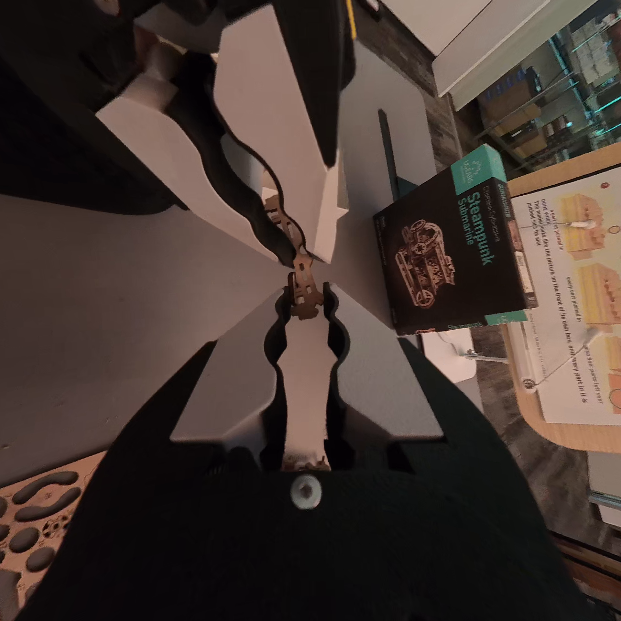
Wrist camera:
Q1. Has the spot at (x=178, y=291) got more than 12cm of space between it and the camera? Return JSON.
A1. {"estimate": true}

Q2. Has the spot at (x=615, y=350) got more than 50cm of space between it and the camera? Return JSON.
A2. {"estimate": false}

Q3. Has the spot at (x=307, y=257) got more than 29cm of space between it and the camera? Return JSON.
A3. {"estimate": false}

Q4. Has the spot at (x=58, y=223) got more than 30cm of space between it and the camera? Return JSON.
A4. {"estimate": false}

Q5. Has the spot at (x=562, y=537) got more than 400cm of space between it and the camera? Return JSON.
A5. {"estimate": false}

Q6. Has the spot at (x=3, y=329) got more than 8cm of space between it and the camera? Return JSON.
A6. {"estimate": true}

